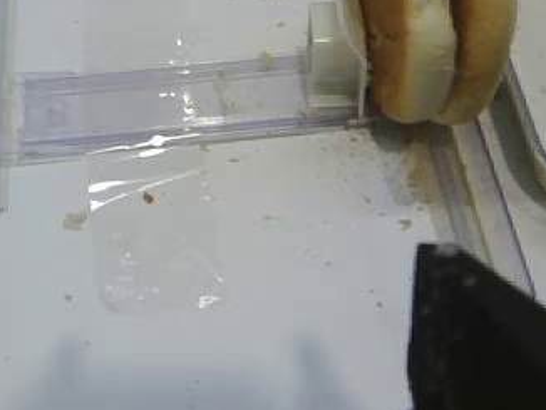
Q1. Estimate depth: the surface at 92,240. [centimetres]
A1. About 29.4 cm

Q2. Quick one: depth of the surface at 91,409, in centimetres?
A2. About 26.9 cm

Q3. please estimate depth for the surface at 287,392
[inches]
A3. About 10.8 in

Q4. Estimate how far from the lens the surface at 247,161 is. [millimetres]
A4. About 311 mm

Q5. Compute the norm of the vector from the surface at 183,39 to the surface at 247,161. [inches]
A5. About 2.5 in

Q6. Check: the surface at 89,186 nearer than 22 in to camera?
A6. Yes

